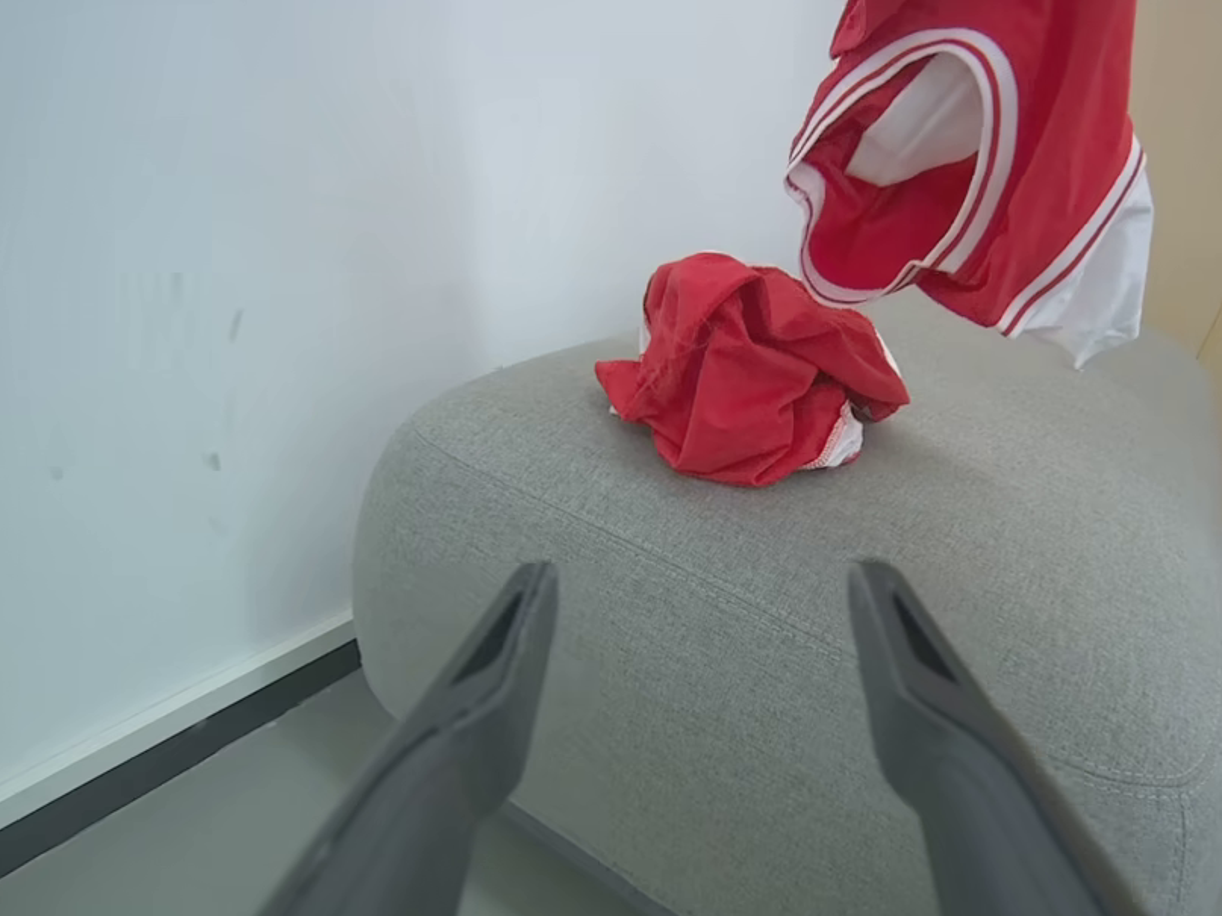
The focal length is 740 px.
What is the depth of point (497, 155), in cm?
61.8
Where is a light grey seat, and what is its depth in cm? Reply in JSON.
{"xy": [789, 632], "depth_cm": 37.8}
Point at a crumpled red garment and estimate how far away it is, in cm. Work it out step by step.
Location: (751, 368)
Edges: (695, 476), (809, 292)
Span in the image = sqrt((809 - 695)**2 + (476 - 292)**2) = 216 px
True span ~ 12.4 cm
Depth = focal length * true span / span in the image = 740 * 12.4 / 216 = 42.5 cm
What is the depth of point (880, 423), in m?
0.519
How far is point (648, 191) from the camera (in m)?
0.803
